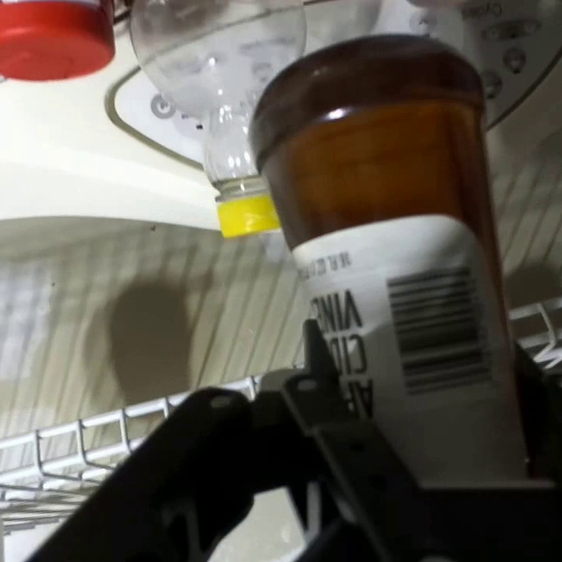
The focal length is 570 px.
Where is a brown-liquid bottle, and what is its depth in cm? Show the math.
Pixel: (366, 127)
Edges: (301, 274), (497, 251)
Apparent size = sqrt((497 - 301)^2 + (274 - 251)^2) = 197 px
Real size ≈ 4.7 cm
Distance from the camera = focal length * real size / apparent size = 570 * 4.7 / 197 = 13.6 cm
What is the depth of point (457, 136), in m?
0.131
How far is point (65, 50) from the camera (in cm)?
27.6
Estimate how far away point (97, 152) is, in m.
0.412
